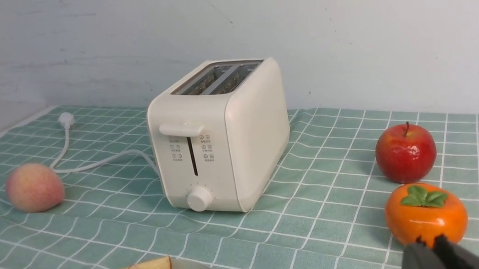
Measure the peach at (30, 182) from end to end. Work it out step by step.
Actual size ≈ 7.8 cm
Edges: (21, 165), (46, 210)
Apparent size = √((46 − 21)² + (210 − 165)²) = 51 px
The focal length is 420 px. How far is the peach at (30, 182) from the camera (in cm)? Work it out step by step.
Distance = focal length × actual size / apparent size = 420 × 7.8 / 51 = 64.2 cm
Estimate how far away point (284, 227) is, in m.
0.544
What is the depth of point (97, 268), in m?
0.520
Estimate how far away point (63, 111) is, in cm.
112.4
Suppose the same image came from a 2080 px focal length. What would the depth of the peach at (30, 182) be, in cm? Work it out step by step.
Distance = focal length × actual size / apparent size = 2080 × 7.8 / 51 = 318.1 cm
